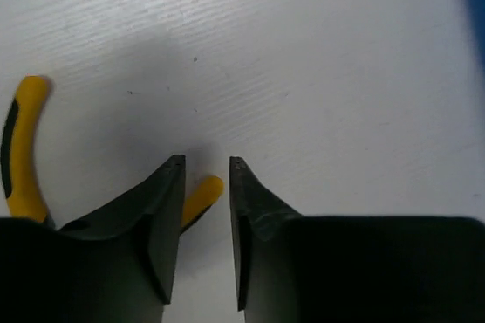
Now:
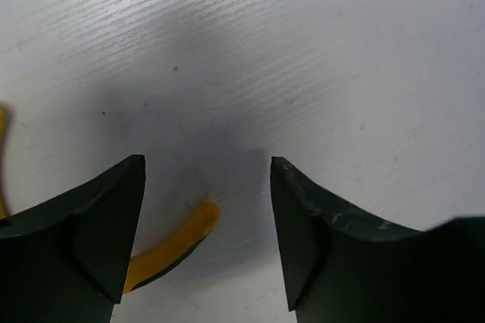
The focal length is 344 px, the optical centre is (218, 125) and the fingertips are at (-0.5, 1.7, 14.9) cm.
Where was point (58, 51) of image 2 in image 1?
[99, 36]
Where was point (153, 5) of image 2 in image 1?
[182, 5]
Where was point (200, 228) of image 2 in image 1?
[206, 198]
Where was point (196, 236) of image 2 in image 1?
[204, 204]
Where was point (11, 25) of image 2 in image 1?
[62, 11]
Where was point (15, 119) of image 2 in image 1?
[54, 90]
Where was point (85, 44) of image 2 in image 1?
[122, 32]
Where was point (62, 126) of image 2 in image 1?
[94, 100]
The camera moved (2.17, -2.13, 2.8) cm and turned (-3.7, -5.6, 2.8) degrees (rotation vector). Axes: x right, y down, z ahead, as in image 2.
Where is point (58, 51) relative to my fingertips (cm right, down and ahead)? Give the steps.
Same point in image 1: (99, 36)
Lens distortion: small
With the camera's turn undone = (99, 36) rotated by (3.7, 5.6, -2.8) degrees = (129, 20)
Shift in x = 129 - 58 = 71 px
Pixels from centre = 129 - 218 = -89 px
Depth = (focal length * move right - pixels from centre * move ahead) / shift = (344 * 2.17 - (-89) * 2.8) / 71 = (746.48 - (-249.2)) / 71 = 995.68 / 71 = 14.0 cm
Right of the camera = (x - centre x) * depth / focal length = (58 - 218) * 14.0 / 344 = -6.5 cm
Down from the camera = (y - centre y) * depth / focal length = (51 - 125) * 14.0 / 344 = -3.0 cm
Offset = (right, down, depth) - fingertips = (-6.5, -3.0, 14.0) - (-0.5, 1.7, 14.9) = (-6.0, -4.7, -0.9) cm
Between the fingers? no
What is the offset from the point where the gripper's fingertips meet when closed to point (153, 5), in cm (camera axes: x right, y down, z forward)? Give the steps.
Same point in image 1: (182, 5)
Lens distortion: small
With the camera's turn undone = (182, 5) rotated by (3.7, 5.6, -2.8) degrees = (209, -19)
Shift in x = 209 - 153 = 56 px
Pixels from centre = 209 - 218 = -9 px
Depth = (focal length * move right - pixels from centre * move ahead) / shift = (344 * 2.17 - (-9) * 2.8) / 56 = (746.48 - (-25.2)) / 56 = 771.68 / 56 = 13.8 cm
Right of the camera = (x - centre x) * depth / focal length = (153 - 218) * 13.8 / 344 = -2.6 cm
Down from the camera = (y - centre y) * depth / focal length = (5 - 125) * 13.8 / 344 = -4.8 cm
Offset = (right, down, depth) - fingertips = (-2.6, -4.8, 13.8) - (-0.5, 1.7, 14.9) = (-2.1, -6.5, -1.1) cm
Between the fingers? no
